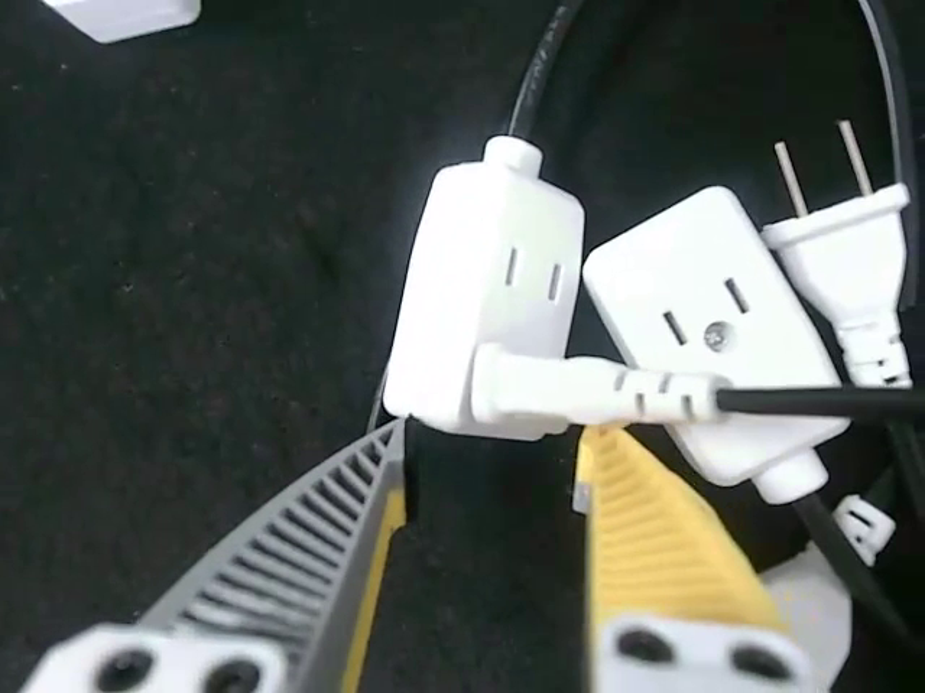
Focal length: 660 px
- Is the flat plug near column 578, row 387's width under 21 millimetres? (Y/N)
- Y
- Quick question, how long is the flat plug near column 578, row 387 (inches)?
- Measured end to end, the flat plug near column 578, row 387 is approximately 1.6 inches.
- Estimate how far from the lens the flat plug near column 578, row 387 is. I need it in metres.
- In camera coordinates, the flat plug near column 578, row 387 has a depth of 0.108 metres.
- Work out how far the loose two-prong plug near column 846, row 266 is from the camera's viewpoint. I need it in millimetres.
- The estimated depth of the loose two-prong plug near column 846, row 266 from the camera is 126 millimetres.
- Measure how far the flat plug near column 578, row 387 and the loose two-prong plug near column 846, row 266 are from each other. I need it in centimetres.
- As the crow flies, the flat plug near column 578, row 387 to the loose two-prong plug near column 846, row 266 is 6.1 centimetres.
